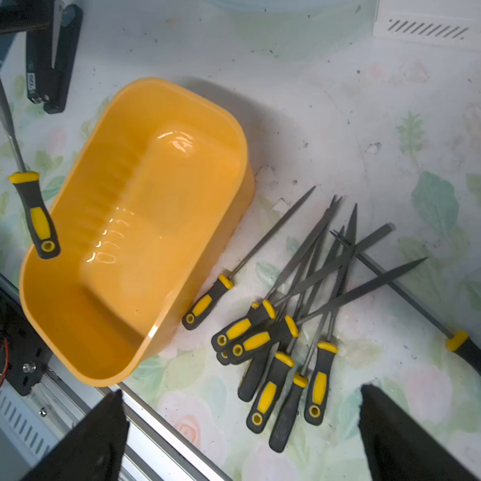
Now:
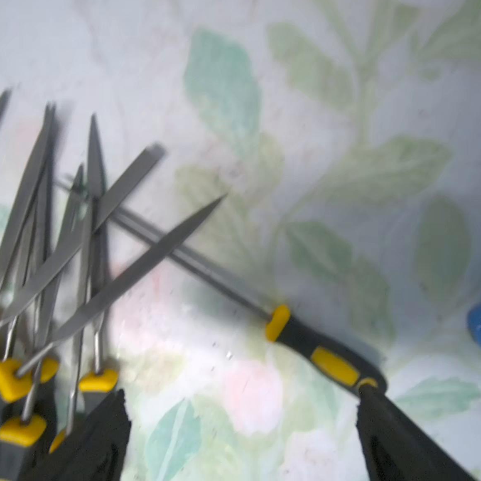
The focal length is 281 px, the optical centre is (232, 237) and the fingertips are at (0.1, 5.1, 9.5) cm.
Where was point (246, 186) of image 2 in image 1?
[442, 254]
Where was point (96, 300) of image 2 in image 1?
[338, 299]
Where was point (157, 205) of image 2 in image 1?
[382, 254]
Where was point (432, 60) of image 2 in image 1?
out of view
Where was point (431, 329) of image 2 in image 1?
out of view
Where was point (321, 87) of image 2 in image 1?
out of view
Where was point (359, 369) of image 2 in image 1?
out of view
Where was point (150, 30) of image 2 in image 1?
[397, 169]
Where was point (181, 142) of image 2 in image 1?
[404, 224]
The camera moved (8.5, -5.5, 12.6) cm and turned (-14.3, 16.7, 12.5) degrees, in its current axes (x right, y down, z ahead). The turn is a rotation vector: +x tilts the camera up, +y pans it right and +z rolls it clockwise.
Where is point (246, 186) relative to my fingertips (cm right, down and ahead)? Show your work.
Same point in image 1: (442, 254)
Lens distortion: small
Corrected for the turn = (442, 254) rotated by (14.3, -16.7, -12.5) degrees = (331, 153)
Shift in x = 331 - 246 = 85 px
Pixels from centre = 331 - 232 = 99 px
Depth = (focal length · move right - pixels from centre · move ahead) / shift = (281 · 8.5 - 99 · 12.6) / 85 = (2388.5 - 1247.4) / 85 = 1141.1 / 85 = 13.4 cm
Right of the camera = (x - centre x) · depth / focal length = (246 - 232) · 13.4 / 281 = 0.7 cm
Down from the camera = (y - centre y) · depth / focal length = (186 - 237) · 13.4 / 281 = -2.4 cm
From the fingertips = (right, down, depth) - fingertips = (0.7, -2.4, 13.4) - (0.1, 5.1, 9.5) = (0.6, -7.5, 3.9) cm
Would closing now pinch that exact spot? no
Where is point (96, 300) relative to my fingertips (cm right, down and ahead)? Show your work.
Same point in image 1: (338, 299)
Lens distortion: small
Corrected for the turn = (338, 299) rotated by (14.3, -16.7, -12.5) degrees = (253, 212)
Shift in x = 253 - 96 = 157 px
Pixels from centre = 253 - 232 = 21 px
Depth = (focal length · move right - pixels from centre · move ahead) / shift = (281 · 8.5 - 21 · 12.6) / 157 = (2388.5 - 264.6) / 157 = 2123.9 / 157 = 13.5 cm
Right of the camera ≈ -6.6 cm
Down from the camera ≈ 2.8 cm
From the fingertips = (right, down, depth) - fingertips = (-6.6, 2.8, 13.5) - (0.1, 5.1, 9.5) = (-6.7, -2.3, 4.0) cm
Would closing now pinch that exact spot? no
